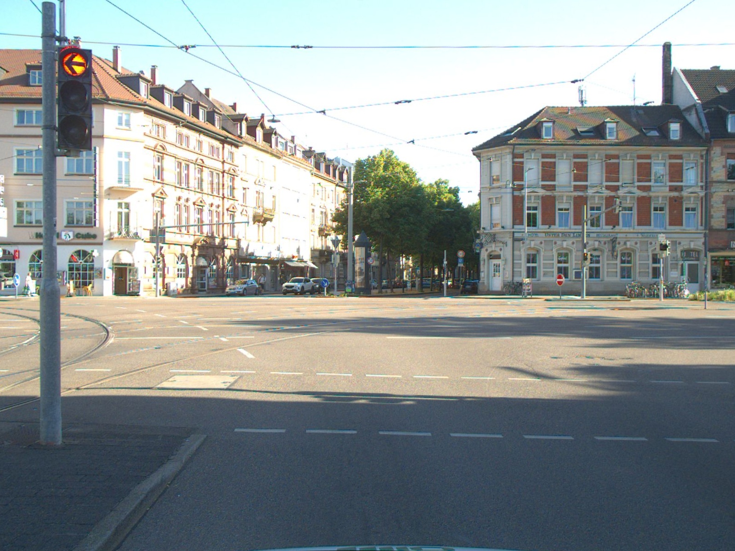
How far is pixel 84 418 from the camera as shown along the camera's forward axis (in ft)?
23.7

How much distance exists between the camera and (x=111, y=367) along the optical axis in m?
10.9

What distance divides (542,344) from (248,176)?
217 ft

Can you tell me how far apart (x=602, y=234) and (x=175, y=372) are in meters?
52.2

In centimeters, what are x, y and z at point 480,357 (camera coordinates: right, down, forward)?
(199, 138, 1313)

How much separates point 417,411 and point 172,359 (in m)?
5.41

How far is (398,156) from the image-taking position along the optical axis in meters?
71.4

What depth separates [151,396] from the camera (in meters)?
8.45

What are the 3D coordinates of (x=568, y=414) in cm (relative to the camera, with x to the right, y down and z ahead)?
(221, 145, 820)

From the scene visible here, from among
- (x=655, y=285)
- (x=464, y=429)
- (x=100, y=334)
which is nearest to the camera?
(x=464, y=429)

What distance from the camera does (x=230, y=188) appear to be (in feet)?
245

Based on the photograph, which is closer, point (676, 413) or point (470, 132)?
point (676, 413)

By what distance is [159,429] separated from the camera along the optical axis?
6817 millimetres

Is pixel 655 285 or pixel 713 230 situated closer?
pixel 655 285

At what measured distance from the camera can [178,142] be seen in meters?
64.5

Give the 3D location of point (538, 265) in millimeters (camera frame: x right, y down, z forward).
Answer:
(13369, -772, 58362)

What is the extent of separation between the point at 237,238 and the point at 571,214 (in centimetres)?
3426

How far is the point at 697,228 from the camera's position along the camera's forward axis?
58.4 metres

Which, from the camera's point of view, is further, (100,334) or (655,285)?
(655,285)

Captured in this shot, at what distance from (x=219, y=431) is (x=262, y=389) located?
7.40ft

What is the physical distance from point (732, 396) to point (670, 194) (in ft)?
174

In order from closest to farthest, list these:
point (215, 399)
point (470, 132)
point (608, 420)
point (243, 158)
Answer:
point (608, 420)
point (215, 399)
point (470, 132)
point (243, 158)

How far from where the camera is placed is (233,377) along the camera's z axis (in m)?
10.0
